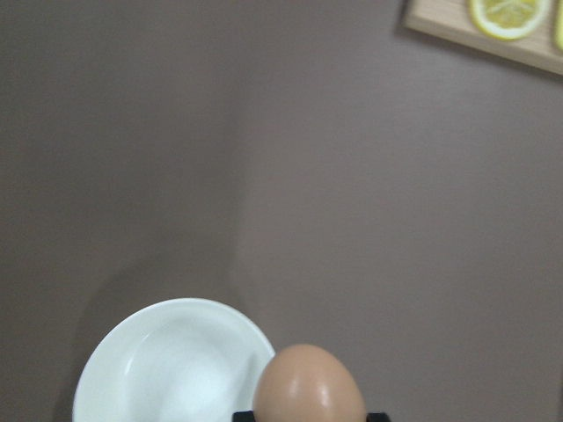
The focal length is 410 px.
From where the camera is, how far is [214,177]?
29.1cm

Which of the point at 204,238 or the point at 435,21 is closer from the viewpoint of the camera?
the point at 204,238

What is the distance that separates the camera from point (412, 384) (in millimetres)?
294

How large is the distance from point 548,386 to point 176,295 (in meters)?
0.283

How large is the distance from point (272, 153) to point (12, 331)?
0.212 m

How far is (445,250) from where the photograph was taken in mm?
304

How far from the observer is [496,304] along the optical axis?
0.305m

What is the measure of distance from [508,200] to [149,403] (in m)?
0.296

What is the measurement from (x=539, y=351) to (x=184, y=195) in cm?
28.8

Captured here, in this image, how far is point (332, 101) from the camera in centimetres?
30.4

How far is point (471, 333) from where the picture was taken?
0.989ft

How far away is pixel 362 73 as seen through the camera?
308 mm

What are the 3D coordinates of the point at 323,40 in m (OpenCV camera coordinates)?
(0.031, -0.130, 0.307)

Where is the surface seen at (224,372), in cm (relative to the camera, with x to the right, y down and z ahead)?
(-3.9, 10.8, 27.8)

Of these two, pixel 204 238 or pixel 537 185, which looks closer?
pixel 204 238

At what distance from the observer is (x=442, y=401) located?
0.295 meters

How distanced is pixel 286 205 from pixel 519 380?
0.711 feet

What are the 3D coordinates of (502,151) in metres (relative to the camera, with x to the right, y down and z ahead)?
(0.170, -0.048, 0.315)

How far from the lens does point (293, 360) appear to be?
0.156m

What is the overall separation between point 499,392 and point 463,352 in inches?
1.60

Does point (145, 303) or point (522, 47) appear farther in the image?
point (522, 47)
